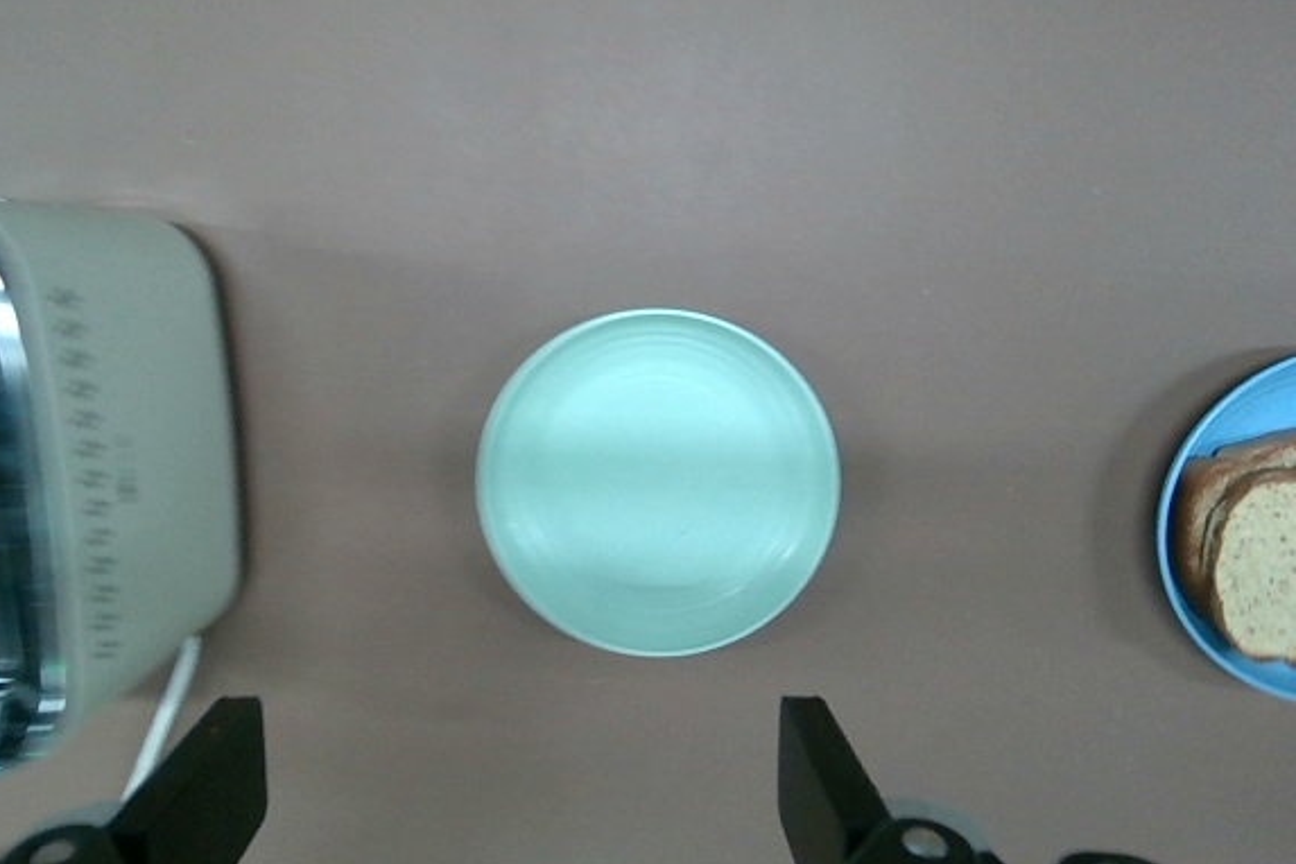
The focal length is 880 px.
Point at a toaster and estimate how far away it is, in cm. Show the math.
Pixel: (46, 505)
Opposite edges: (44, 204), (44, 749)
Size in pixels = 749 - 204 = 545 px
Real size ≈ 23.9 cm
Distance from the camera = focal length · real size / size in pixels = 880 · 23.9 / 545 = 38.6 cm
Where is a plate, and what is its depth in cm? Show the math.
Pixel: (659, 455)
Opposite edges: (478, 482), (840, 482)
Size in pixels = 840 - 478 = 362 px
Real size ≈ 20.2 cm
Distance from the camera = focal length · real size / size in pixels = 880 · 20.2 / 362 = 49.1 cm
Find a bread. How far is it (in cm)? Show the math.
Pixel: (1254, 534)
Opposite edges: (1249, 476), (1249, 657)
Size in pixels = 657 - 476 = 181 px
Real size ≈ 9.7 cm
Distance from the camera = focal length · real size / size in pixels = 880 · 9.7 / 181 = 47.2 cm
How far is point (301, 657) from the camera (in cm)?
54.6
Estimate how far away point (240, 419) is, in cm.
52.8
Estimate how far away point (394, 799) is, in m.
0.554
